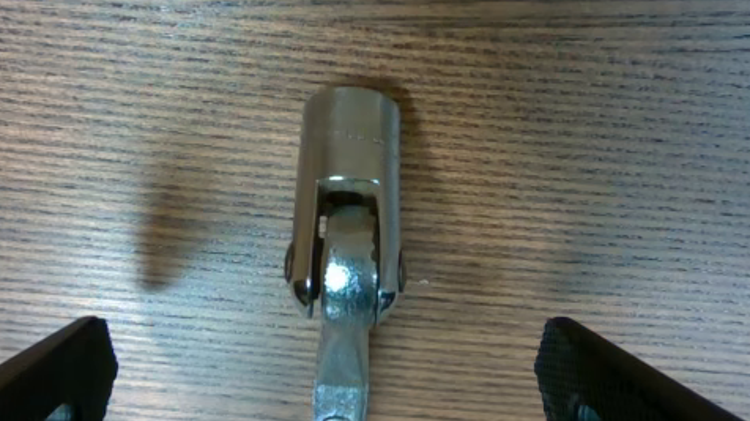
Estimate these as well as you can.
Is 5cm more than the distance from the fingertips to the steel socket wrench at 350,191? yes
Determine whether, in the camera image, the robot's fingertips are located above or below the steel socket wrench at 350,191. below
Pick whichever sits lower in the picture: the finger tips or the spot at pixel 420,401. the spot at pixel 420,401
